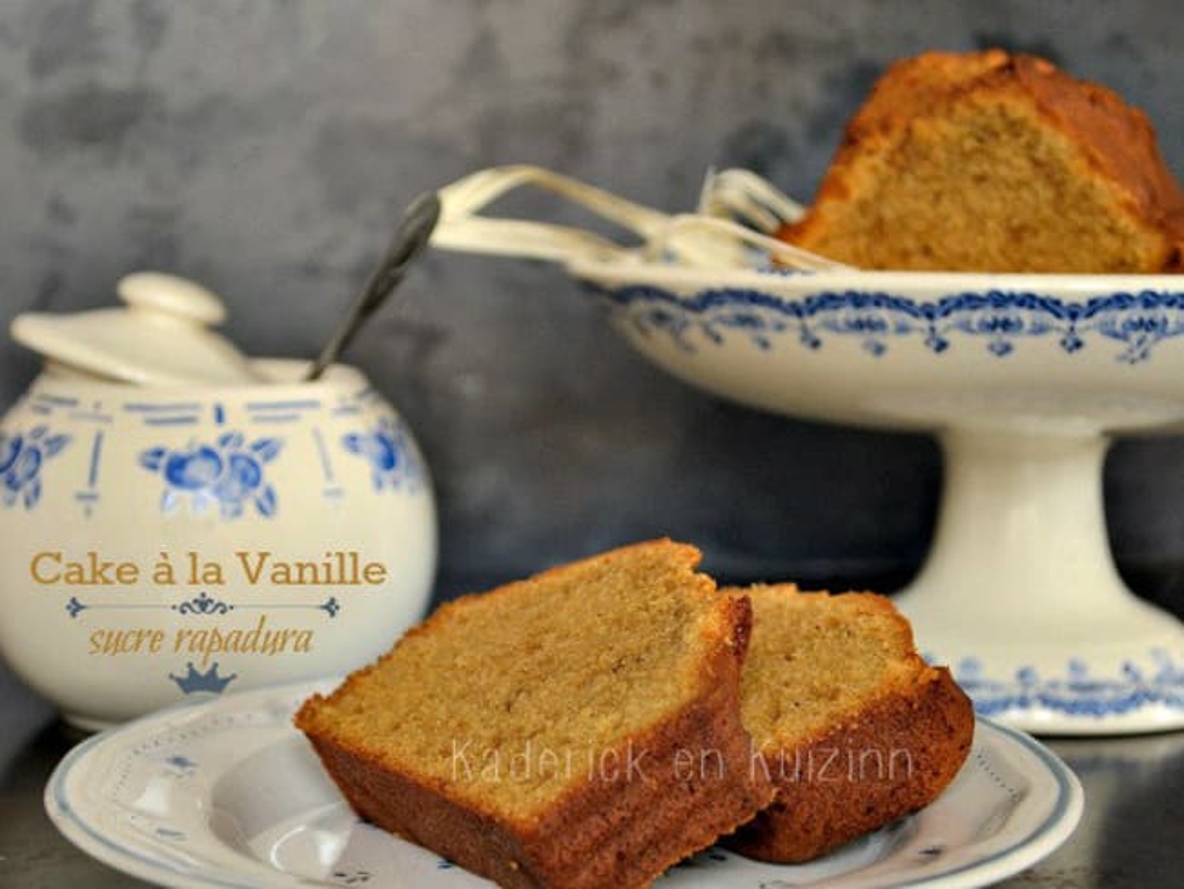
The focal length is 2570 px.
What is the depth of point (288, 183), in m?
0.811
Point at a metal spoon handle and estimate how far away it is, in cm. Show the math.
Location: (383, 277)
Endpoints: (312, 379), (438, 197)
Size in the image = sqrt((438 - 312)**2 + (379 - 197)**2) = 221 px
Physical size ~ 6.0 cm
Distance = focal length * physical size / size in the image = 2570 * 6.0 / 221 = 69.8 cm
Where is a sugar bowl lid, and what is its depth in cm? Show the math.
Location: (142, 336)
Endpoints: (11, 330), (246, 359)
Size in the image = sqrt((246 - 11)**2 + (359 - 330)**2) = 237 px
Physical size ~ 6.3 cm
Distance = focal length * physical size / size in the image = 2570 * 6.3 / 237 = 68.3 cm
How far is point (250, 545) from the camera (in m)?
0.660
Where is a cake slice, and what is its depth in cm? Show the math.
Location: (842, 720)
Endpoints: (838, 596), (846, 840)
Size in the image = sqrt((846 - 838)**2 + (840 - 596)**2) = 244 px
Physical size ~ 5.6 cm
Distance = focal length * physical size / size in the image = 2570 * 5.6 / 244 = 59.0 cm
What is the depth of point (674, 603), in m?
0.581
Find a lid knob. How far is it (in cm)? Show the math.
Location: (172, 297)
Endpoints: (115, 285), (224, 312)
Size in the image = sqrt((224 - 115)**2 + (312 - 285)**2) = 112 px
Physical size ~ 3.1 cm
Distance = focal length * physical size / size in the image = 2570 * 3.1 / 112 = 71.1 cm
